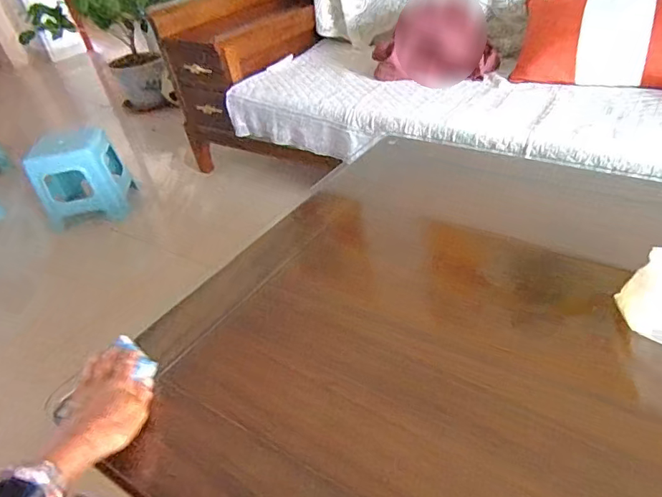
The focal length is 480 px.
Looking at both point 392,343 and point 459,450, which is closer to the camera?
point 459,450

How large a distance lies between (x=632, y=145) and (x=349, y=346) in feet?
2.984

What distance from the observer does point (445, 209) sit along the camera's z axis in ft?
2.903

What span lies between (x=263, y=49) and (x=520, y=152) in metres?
1.230

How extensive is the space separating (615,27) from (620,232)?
2.832ft

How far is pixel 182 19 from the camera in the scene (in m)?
1.838

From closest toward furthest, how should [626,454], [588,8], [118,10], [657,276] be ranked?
[626,454], [657,276], [588,8], [118,10]

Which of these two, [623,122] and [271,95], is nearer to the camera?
[623,122]

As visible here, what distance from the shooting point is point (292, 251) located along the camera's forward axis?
73.0 cm

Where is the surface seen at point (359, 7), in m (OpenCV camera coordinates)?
(0.115, -0.942, 1.879)

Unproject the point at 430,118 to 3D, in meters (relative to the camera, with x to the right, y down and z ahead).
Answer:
(0.280, -0.363, 1.323)

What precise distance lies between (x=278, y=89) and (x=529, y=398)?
55.13 inches

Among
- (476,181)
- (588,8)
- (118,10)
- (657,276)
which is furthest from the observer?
(118,10)

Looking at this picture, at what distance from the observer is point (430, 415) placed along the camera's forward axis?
1.584 ft

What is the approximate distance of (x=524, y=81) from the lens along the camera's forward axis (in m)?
1.423

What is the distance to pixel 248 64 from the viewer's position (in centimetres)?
197.3

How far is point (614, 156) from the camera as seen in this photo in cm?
104.7

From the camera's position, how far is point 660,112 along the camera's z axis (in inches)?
44.90

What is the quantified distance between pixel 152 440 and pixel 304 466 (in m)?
0.182

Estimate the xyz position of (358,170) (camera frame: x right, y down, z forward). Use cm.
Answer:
(5.6, -15.2, 93.3)

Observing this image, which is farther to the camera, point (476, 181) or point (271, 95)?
point (271, 95)

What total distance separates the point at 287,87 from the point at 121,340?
1212mm

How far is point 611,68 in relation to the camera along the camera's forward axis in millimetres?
1299
